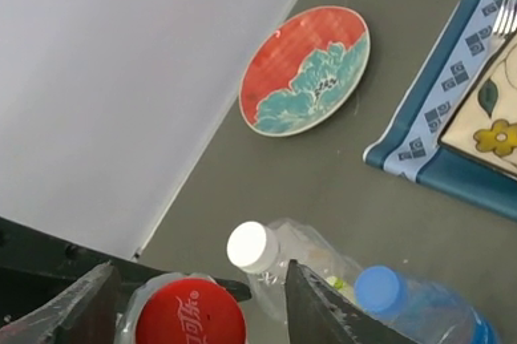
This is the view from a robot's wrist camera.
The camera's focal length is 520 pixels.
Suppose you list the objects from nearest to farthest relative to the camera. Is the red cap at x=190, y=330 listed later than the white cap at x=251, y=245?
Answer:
No.
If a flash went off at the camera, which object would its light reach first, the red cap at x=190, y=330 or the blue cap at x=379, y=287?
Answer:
The red cap.
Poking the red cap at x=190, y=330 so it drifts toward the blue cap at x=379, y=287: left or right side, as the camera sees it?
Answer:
Left.
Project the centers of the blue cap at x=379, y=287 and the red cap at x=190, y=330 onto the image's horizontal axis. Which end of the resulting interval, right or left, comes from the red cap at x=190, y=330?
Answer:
Left.
